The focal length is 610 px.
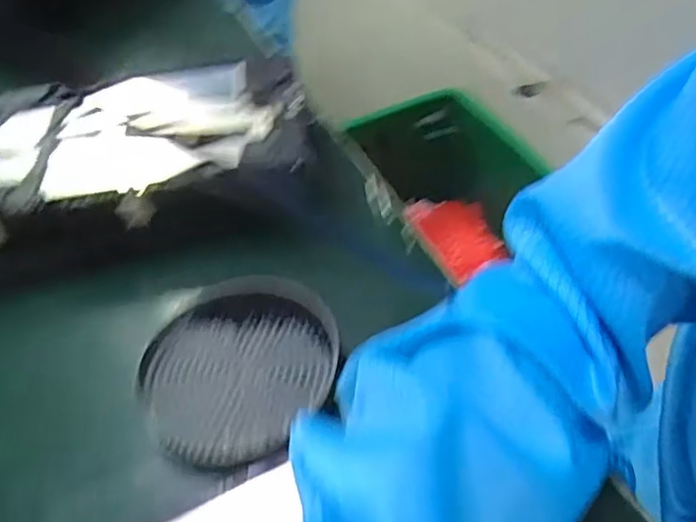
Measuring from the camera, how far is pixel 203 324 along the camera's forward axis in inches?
15.39

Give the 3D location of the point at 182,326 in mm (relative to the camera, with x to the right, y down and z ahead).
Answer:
(-104, 41, 392)

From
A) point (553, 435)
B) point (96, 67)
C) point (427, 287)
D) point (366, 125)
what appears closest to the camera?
point (553, 435)

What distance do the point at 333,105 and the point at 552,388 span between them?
130.0 cm

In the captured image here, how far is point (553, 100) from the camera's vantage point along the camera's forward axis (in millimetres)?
1359

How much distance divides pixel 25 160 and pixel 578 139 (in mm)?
1137

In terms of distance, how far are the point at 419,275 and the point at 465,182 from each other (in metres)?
0.426

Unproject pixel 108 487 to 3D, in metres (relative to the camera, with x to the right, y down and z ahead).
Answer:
(-0.128, 0.122, 0.337)

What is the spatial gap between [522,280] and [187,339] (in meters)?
0.210

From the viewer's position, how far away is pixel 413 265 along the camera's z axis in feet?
1.371

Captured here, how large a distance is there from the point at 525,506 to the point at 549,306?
9.6cm

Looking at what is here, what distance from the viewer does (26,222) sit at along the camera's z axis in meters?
0.424

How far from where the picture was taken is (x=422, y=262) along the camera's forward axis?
1.369 feet

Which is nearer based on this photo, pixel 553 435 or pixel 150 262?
pixel 553 435

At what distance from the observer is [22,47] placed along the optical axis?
2.558ft

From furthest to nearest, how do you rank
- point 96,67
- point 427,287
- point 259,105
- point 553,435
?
1. point 96,67
2. point 259,105
3. point 427,287
4. point 553,435

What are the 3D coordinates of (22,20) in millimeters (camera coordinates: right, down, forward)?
(-369, -274, 717)

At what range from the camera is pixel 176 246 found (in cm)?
43.3

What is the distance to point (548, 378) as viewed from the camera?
26.7 centimetres

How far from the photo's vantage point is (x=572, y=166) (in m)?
0.279

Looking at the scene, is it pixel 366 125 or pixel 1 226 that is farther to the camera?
pixel 366 125

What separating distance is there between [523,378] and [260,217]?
0.238 m
